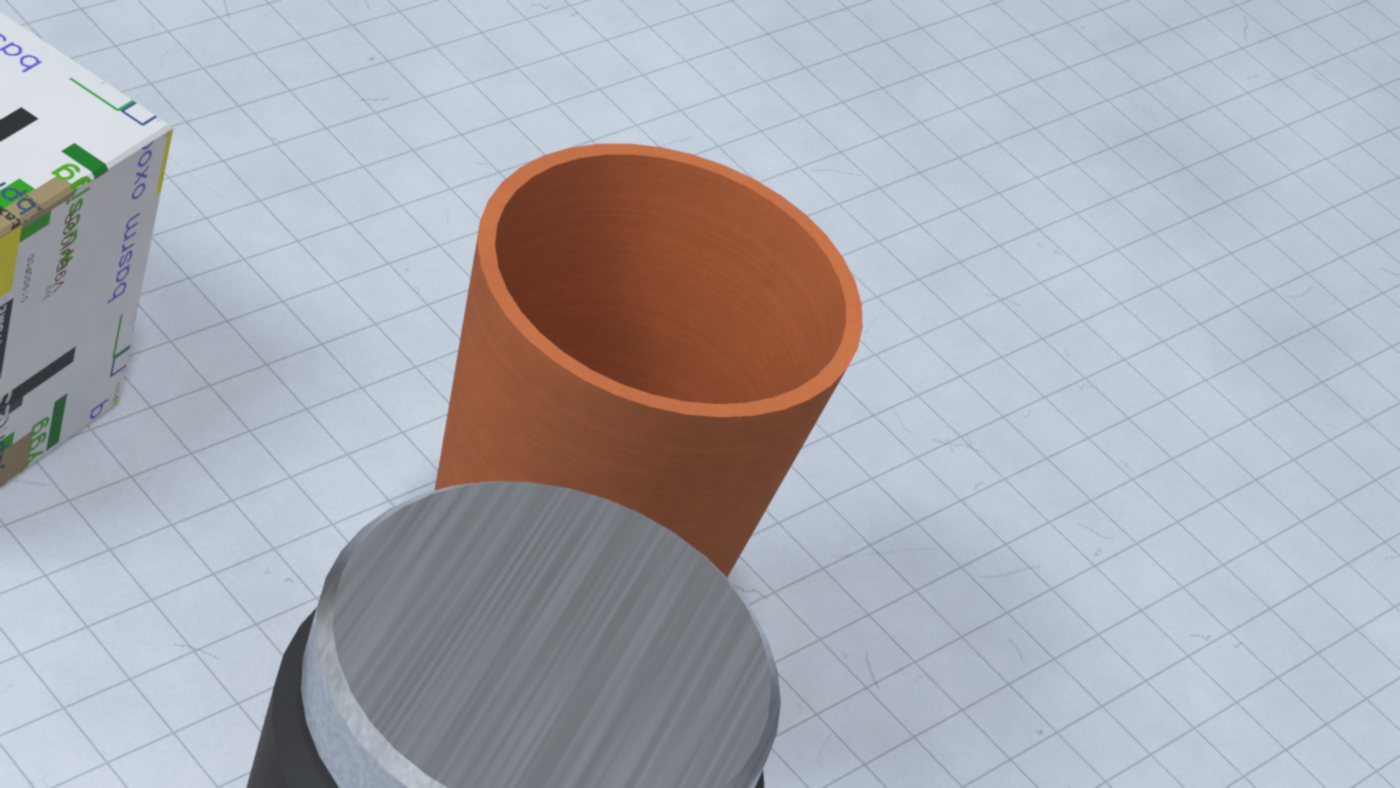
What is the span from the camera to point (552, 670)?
0.411 metres

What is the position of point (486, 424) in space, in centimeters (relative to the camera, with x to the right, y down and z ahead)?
(-3.7, 0.5, 51.3)

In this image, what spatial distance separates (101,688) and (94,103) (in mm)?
110

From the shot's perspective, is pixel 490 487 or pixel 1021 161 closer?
pixel 490 487

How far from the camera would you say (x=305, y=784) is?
0.409m

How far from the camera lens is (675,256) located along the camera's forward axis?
21.61 inches

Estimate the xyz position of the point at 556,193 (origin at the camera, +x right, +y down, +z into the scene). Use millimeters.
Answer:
(-26, -36, 532)

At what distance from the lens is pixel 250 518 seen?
1.968 feet

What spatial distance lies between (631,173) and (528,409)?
58 mm

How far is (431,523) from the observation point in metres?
0.425

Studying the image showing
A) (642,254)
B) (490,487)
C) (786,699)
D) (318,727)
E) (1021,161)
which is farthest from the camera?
(1021,161)

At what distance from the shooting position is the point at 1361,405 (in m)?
0.725

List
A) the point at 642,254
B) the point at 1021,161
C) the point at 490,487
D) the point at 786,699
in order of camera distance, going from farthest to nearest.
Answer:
the point at 1021,161
the point at 786,699
the point at 642,254
the point at 490,487

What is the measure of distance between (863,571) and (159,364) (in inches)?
6.09

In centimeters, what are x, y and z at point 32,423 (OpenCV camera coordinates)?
(-13.0, 0.6, 58.3)

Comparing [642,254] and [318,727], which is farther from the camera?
[642,254]

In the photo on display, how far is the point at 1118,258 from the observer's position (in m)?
0.741

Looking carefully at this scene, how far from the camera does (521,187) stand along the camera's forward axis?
0.520m

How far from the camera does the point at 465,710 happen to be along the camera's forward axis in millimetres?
402

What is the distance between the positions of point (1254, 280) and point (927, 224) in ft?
0.285

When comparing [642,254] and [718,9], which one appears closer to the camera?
[642,254]

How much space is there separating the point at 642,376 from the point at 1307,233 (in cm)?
26.7

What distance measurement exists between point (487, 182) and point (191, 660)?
0.167 meters
